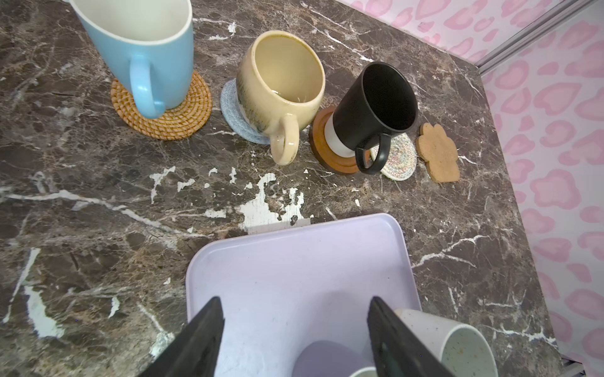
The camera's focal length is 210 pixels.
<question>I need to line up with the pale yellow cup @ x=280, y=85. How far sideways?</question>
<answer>Left: 1.4 cm</answer>
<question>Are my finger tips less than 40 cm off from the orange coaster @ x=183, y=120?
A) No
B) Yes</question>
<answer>B)</answer>
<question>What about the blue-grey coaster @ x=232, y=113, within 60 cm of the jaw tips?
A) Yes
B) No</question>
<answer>A)</answer>
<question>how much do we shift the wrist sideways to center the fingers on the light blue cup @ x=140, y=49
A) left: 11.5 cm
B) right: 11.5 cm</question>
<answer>A)</answer>
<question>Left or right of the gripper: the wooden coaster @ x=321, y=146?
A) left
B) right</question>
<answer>B)</answer>
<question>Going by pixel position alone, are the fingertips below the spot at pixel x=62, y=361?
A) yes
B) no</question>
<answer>B)</answer>
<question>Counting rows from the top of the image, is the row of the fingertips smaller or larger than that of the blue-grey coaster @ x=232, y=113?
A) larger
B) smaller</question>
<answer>A)</answer>
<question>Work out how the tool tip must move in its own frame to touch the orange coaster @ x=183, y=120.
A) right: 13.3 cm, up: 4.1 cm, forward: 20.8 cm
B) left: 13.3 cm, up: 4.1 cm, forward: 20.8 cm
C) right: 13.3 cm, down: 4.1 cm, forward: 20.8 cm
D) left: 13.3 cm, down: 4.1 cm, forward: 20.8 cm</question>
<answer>B)</answer>
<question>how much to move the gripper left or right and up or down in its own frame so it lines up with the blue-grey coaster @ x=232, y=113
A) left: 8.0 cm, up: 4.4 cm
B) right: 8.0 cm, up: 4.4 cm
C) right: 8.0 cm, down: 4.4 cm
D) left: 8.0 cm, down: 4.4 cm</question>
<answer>A)</answer>
